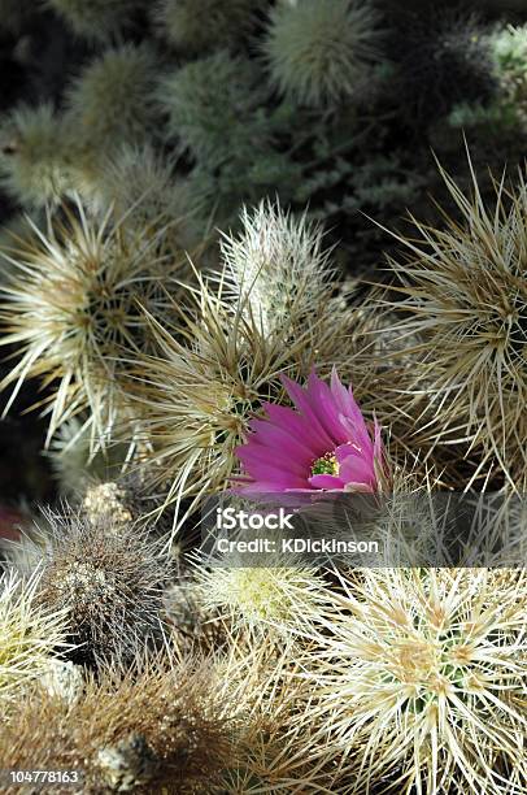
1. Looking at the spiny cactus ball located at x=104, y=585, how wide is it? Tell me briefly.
To fit around the spiny cactus ball located at x=104, y=585, the fingers should spread 7.3 centimeters.
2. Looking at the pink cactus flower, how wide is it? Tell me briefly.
To fit around the pink cactus flower, the fingers should spread 6.4 centimeters.
